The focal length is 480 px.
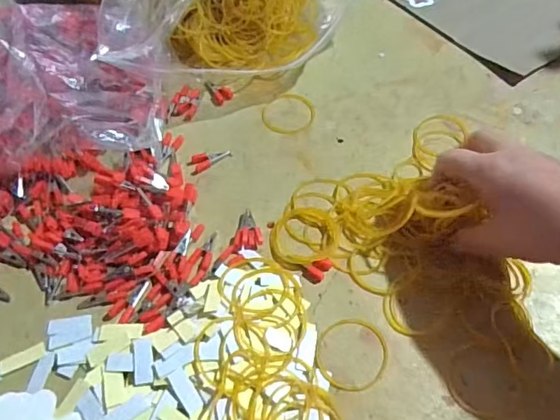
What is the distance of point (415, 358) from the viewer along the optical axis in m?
0.325

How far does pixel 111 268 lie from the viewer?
356 mm

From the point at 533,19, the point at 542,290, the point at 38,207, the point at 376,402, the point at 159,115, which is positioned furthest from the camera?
the point at 533,19

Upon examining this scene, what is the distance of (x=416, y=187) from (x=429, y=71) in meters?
0.152

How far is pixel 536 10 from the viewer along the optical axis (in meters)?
0.517

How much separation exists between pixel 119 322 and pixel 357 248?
0.180 metres

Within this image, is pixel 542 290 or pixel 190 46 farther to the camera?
pixel 190 46

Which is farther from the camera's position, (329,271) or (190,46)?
(190,46)

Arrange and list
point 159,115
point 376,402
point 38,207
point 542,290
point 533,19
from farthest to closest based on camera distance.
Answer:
1. point 533,19
2. point 159,115
3. point 38,207
4. point 542,290
5. point 376,402

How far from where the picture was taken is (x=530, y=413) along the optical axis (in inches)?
11.91

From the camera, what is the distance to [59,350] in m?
0.330

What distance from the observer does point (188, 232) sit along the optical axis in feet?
1.222

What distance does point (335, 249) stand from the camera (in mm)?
369

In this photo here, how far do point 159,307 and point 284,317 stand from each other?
0.089 meters

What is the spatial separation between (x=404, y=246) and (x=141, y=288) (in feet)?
0.648

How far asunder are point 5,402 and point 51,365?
32 millimetres

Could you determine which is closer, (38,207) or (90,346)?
(90,346)

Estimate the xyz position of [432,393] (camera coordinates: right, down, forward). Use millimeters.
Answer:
(101, 121, 313)

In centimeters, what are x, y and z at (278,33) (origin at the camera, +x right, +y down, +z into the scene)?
(-0.2, -18.1, 49.2)

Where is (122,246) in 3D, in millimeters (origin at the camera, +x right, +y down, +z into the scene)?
(-114, 26, 354)

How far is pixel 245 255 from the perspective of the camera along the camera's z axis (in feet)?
1.199

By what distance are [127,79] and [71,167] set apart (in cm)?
9.0

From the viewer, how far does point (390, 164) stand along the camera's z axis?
41.5 centimetres
